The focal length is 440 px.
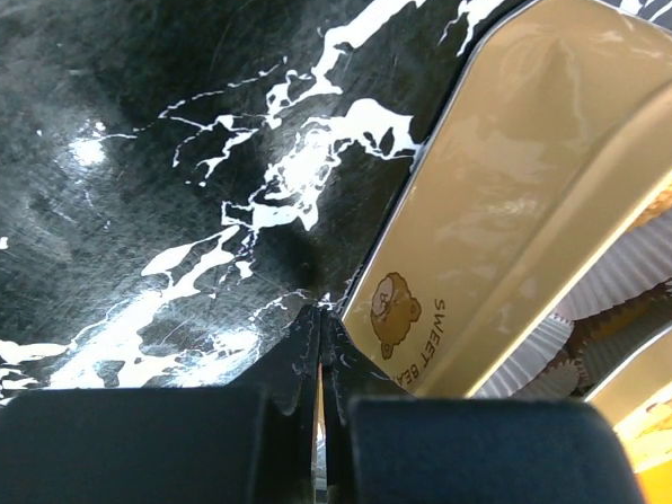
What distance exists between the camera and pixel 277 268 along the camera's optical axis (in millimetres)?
140

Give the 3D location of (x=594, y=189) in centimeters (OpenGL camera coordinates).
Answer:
(4.9, 1.2, -8.3)

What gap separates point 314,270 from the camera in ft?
0.478

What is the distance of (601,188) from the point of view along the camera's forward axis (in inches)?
3.23

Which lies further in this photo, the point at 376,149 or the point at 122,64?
the point at 376,149

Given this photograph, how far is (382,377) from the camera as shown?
87mm

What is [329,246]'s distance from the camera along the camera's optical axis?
0.140 meters

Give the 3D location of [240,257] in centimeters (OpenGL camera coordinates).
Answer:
(-2.9, -0.2, -13.1)

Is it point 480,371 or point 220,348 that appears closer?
point 480,371

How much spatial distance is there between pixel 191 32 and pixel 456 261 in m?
0.079

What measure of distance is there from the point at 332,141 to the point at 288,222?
1.09 inches

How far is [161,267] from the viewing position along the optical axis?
0.124 metres

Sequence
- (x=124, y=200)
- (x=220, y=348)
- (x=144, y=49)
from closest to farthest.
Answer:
1. (x=144, y=49)
2. (x=124, y=200)
3. (x=220, y=348)

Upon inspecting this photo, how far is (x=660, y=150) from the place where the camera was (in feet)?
0.248

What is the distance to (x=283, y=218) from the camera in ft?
0.414

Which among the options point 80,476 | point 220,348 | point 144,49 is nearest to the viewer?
point 80,476

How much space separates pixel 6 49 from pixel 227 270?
7.4 centimetres

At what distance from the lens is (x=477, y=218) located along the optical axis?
0.348 feet

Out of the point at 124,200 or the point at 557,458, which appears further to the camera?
the point at 124,200

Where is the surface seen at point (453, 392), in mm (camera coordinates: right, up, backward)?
(29, -35, -109)

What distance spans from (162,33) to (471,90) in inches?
2.83

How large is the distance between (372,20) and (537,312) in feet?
0.236

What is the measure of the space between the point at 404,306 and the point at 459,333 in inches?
0.94
